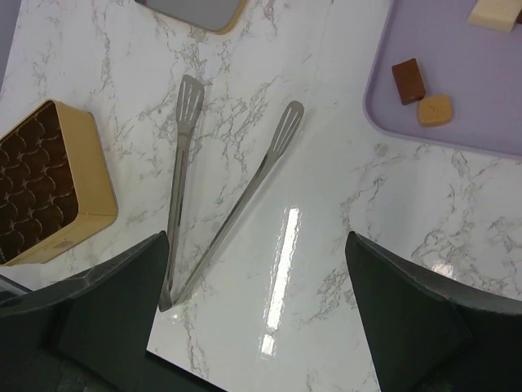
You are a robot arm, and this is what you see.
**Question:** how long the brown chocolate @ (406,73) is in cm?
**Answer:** 3.7

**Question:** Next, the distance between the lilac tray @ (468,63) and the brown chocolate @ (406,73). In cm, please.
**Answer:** 5.4

